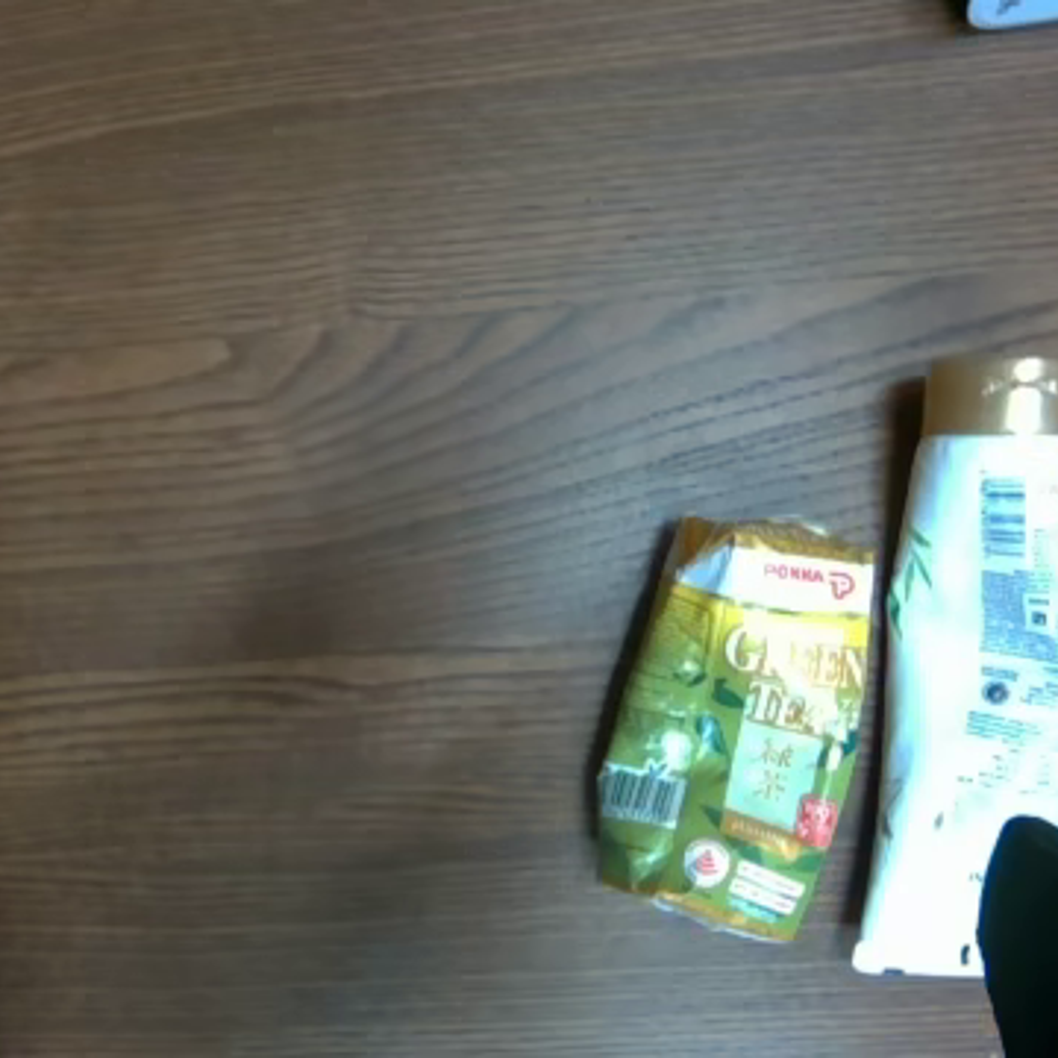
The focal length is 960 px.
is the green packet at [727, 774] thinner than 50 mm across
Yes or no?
no
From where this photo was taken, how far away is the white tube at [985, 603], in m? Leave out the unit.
0.309
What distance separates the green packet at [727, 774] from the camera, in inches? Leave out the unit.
12.2
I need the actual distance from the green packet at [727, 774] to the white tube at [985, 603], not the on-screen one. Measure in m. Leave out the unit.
0.101
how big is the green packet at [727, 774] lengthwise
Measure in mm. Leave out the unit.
128
